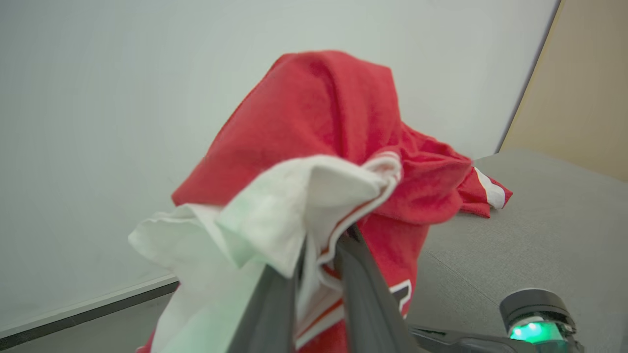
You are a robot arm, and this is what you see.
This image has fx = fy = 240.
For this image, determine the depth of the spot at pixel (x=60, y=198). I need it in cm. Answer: About 48.1 centimetres from the camera.
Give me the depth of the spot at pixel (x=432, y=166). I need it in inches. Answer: Looks like 3.9 inches.
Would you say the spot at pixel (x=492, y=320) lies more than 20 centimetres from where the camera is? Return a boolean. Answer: true
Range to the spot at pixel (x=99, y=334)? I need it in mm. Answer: About 597 millimetres.
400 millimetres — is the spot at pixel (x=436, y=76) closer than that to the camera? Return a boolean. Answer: false
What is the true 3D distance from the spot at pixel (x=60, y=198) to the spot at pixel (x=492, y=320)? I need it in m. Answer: Somewhere around 0.876 metres.
